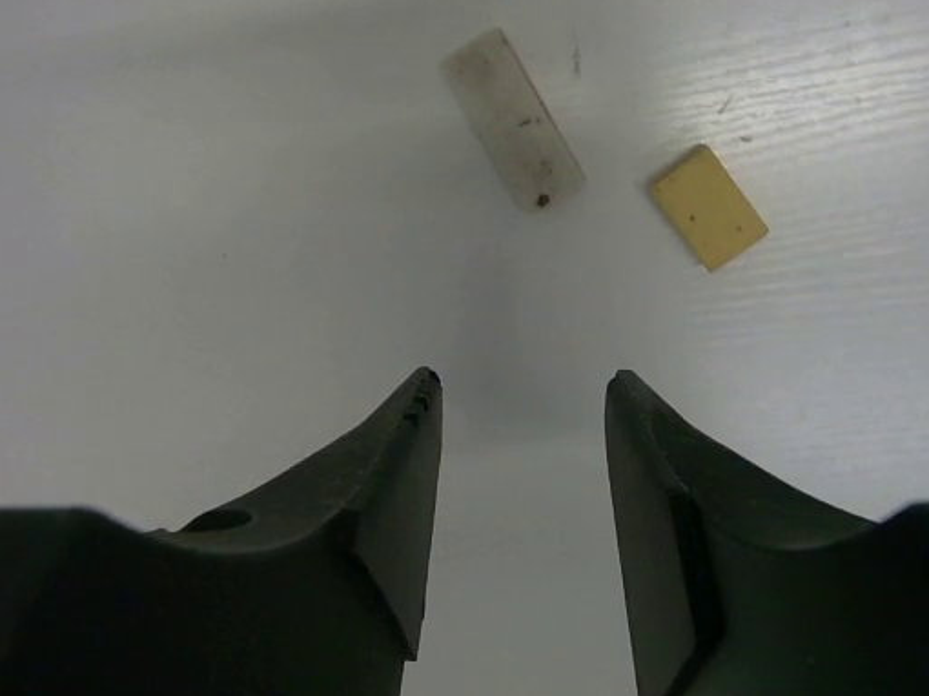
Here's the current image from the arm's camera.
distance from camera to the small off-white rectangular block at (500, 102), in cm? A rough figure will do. ~22 centimeters
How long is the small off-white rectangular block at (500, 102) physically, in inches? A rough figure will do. ~2 inches
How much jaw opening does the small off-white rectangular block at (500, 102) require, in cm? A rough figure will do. ~2 centimeters
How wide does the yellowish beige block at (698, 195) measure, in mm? ~22 millimeters
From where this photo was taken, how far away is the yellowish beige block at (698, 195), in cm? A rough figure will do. ~21 centimeters
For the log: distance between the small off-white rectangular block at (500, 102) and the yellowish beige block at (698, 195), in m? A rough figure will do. ~0.07 meters
